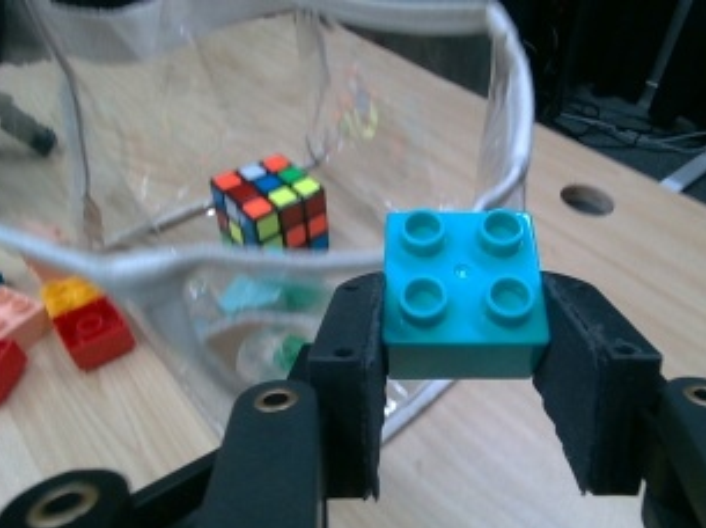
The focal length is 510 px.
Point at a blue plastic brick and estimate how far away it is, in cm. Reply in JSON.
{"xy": [464, 297], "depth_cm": 9.3}
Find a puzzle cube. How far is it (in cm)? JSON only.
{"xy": [269, 200], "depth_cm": 32.5}
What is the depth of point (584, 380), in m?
0.075
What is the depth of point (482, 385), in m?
0.306
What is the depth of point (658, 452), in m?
0.067
